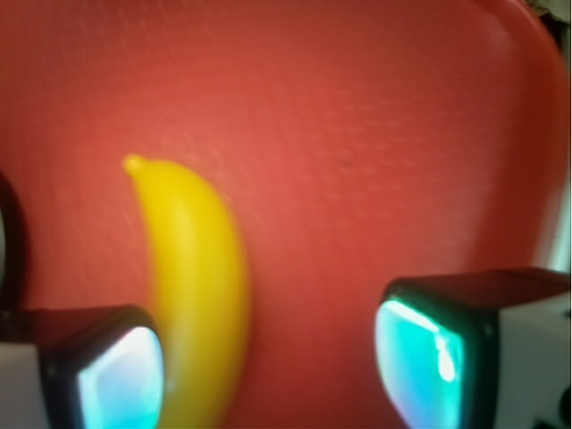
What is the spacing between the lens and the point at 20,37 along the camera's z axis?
0.378 ft

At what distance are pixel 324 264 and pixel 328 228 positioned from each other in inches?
0.52

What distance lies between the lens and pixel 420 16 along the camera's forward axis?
0.135m

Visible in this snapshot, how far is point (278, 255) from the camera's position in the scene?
0.106 metres

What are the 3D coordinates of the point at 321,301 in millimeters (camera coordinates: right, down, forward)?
(17, 29, 104)

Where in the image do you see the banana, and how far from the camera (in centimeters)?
(198,285), 8.4 centimeters

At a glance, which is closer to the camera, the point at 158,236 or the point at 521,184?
the point at 158,236

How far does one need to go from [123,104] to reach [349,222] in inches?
3.88

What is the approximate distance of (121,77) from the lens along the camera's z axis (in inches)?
4.52

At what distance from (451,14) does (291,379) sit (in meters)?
0.184

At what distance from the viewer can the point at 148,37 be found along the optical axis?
0.119m

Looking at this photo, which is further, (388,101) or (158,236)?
(388,101)

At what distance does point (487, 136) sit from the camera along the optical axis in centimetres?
12.4

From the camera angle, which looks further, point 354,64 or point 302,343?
point 354,64

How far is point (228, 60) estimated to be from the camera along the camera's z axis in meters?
0.120

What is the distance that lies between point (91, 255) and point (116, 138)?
0.146 ft

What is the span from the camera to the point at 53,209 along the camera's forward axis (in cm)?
10.2

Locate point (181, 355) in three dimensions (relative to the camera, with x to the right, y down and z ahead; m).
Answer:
(-0.024, 0.037, 0.078)
